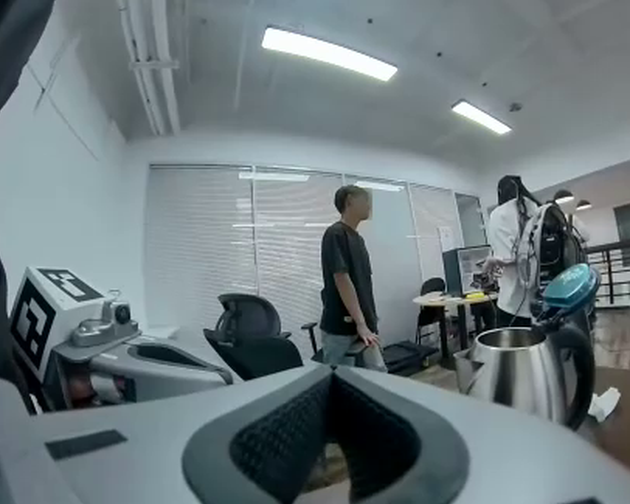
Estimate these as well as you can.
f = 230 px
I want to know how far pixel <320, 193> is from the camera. 2.74 m
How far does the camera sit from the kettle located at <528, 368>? 0.19 m
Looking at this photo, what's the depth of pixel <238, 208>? 2.42 m
